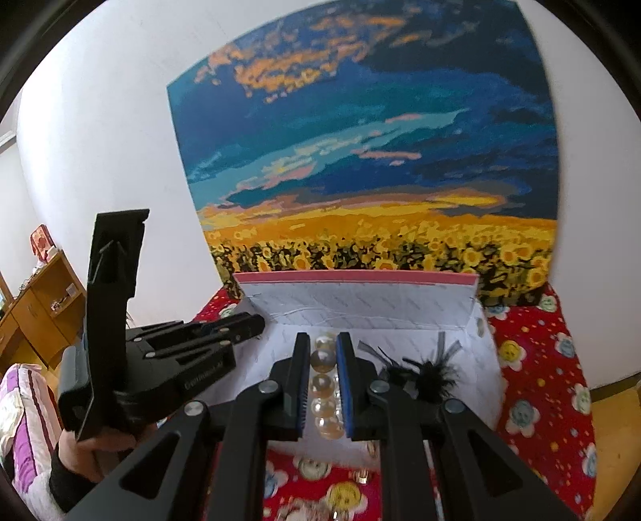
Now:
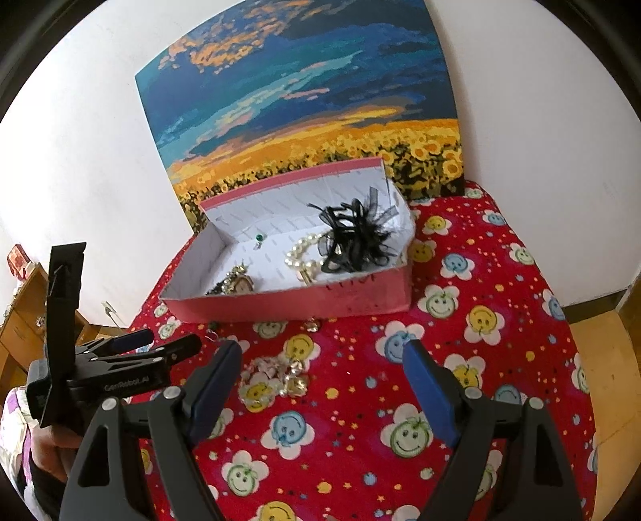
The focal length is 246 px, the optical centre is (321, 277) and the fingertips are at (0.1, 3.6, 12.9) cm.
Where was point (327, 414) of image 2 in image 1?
out of view
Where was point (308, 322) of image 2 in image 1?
[358, 471]
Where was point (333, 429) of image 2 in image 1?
out of view
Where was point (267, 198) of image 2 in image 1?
[321, 290]
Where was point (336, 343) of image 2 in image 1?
[386, 500]
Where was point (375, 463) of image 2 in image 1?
out of view
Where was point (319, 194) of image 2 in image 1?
[388, 299]
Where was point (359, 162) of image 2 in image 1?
[448, 276]
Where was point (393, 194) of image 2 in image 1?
[477, 319]
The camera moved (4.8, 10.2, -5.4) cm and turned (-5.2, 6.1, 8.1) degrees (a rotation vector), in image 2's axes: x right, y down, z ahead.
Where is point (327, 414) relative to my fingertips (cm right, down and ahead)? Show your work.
Match in image 1: out of view, so can't triangulate
Estimated depth ≈ 16.3 cm
Right of the camera ≈ 0.5 cm
Down from the camera ≈ 10.1 cm
From the fingertips = (right, down, depth) − fingertips = (0.5, 10.1, 16.3) − (0.1, 3.6, 12.9) = (0.4, 6.5, 3.4) cm
Between the fingers? no
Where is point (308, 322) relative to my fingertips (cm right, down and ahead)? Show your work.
Match in image 1: (358, 471)
Lens distortion: too large to triangulate
Estimated depth ≈ 23.2 cm
Right of the camera = (x − centre x) × depth / focal length = (308 − 321) × 23.2 / 246 = -1.2 cm
Down from the camera = (y − centre y) × depth / focal length = (322 − 277) × 23.2 / 246 = 4.2 cm
From the fingertips = (right, down, depth) − fingertips = (-1.2, 4.2, 23.2) − (0.1, 3.6, 12.9) = (-1.3, 0.6, 10.3) cm
Between the fingers? no
